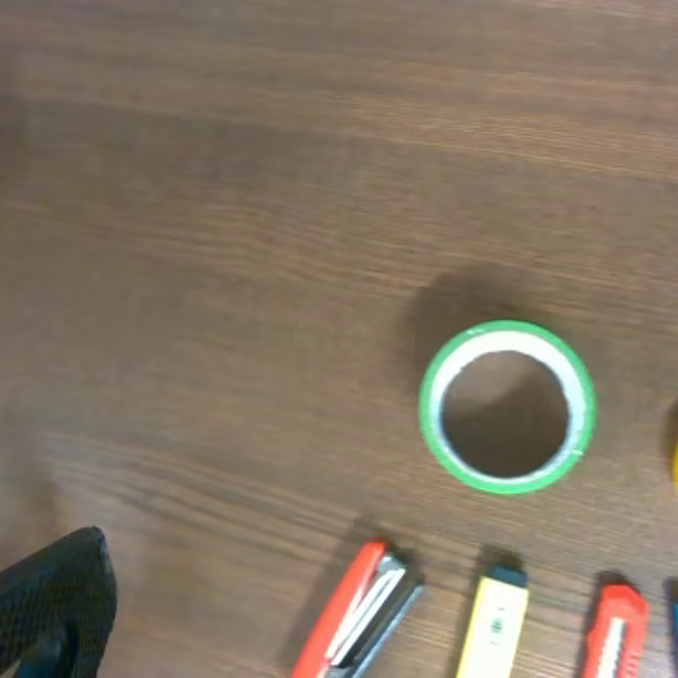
Scanning the image from left to right, would you reach the green-rimmed tape roll before or after the gripper?
After.
Where would you grab the green-rimmed tape roll, its left or right side, to pull it in toward the middle of the image?
Left.
